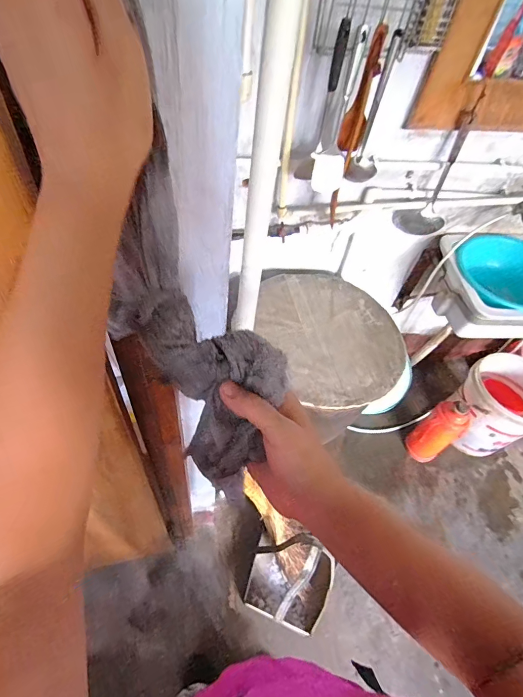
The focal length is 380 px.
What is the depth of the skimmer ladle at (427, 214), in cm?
108.6
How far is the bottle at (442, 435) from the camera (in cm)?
145.1
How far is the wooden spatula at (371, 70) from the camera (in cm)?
85.1
